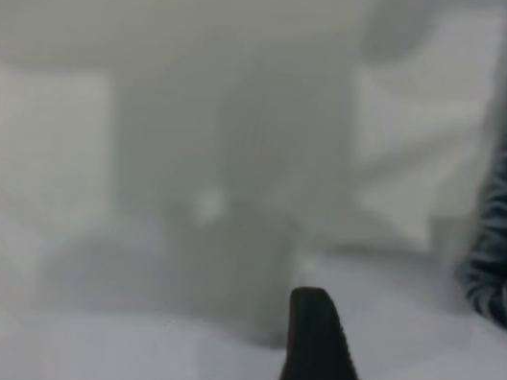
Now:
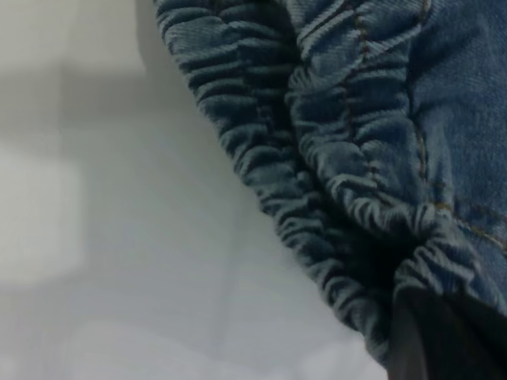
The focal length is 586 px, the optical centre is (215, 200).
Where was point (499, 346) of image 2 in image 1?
on the gripper
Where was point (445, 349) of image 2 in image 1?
on the gripper
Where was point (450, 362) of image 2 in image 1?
on the gripper
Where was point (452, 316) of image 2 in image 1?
on the gripper
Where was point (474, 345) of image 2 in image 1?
on the gripper
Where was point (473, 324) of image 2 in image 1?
on the gripper
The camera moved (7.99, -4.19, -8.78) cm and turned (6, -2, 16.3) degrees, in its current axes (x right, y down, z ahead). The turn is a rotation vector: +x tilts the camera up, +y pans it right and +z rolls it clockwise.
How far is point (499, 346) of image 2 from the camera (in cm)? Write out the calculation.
Same point in image 1: it moves with the camera, so can't triangulate
Depth ≈ 9.8 cm
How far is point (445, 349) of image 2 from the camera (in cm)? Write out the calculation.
Same point in image 1: it moves with the camera, so can't triangulate
Depth ≈ 9.8 cm
